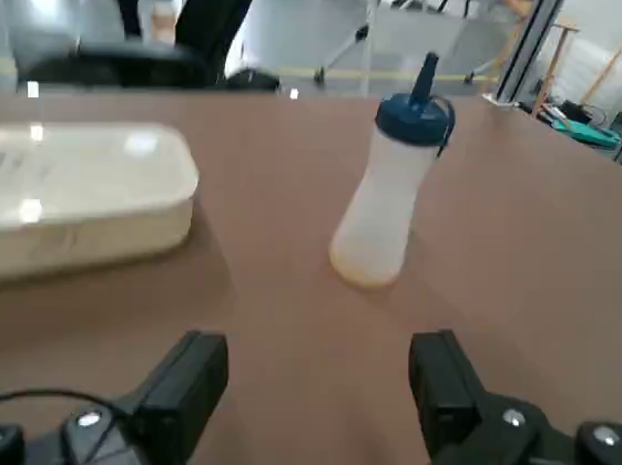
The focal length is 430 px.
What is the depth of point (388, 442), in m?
0.272
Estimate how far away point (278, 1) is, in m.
4.267
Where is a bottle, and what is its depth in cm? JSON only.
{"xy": [414, 127], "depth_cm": 29.7}
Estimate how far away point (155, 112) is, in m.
0.541
